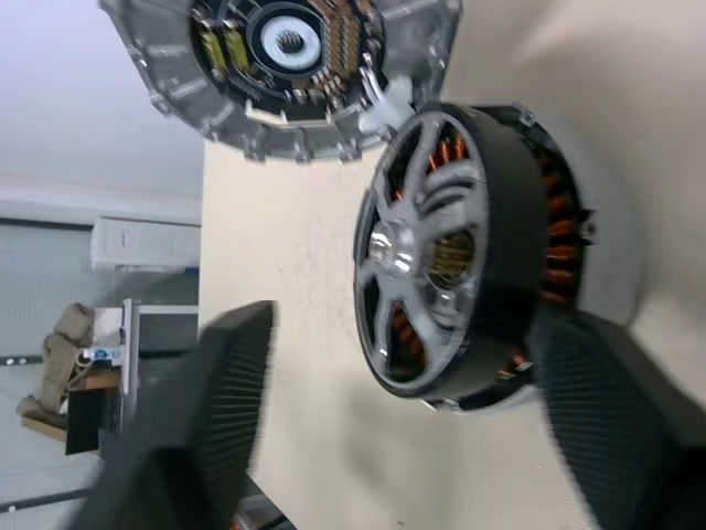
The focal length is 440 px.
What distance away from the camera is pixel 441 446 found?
0.17 meters

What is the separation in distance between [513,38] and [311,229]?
16.2 cm

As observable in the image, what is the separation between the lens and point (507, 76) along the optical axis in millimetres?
146

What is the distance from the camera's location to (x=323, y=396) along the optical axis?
0.831 feet

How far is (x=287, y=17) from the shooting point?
0.375ft

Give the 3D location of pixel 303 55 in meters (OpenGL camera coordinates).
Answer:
(-0.013, 0.061, -0.126)

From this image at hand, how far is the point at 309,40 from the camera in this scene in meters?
0.12

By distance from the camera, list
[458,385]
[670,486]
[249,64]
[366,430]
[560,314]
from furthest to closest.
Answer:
[366,430] > [249,64] > [458,385] > [560,314] > [670,486]

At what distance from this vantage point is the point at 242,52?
125mm

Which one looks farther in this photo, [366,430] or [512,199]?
[366,430]

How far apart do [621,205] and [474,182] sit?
40 millimetres

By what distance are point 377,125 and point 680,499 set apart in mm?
120

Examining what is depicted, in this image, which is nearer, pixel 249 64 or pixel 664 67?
pixel 664 67

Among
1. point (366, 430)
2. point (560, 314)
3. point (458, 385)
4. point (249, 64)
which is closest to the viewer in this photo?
point (560, 314)

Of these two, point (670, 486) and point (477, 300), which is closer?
point (670, 486)

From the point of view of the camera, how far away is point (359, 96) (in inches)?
5.35

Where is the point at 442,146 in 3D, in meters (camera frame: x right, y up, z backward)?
(0.025, 0.031, -0.113)

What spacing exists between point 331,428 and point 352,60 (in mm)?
192

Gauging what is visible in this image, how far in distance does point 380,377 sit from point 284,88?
97mm

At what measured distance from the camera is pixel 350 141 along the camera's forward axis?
15.3 cm

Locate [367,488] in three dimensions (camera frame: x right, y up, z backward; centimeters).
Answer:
(1.0, -10.8, -21.1)

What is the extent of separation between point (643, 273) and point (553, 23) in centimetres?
8.1

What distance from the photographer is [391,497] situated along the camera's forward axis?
0.20 metres
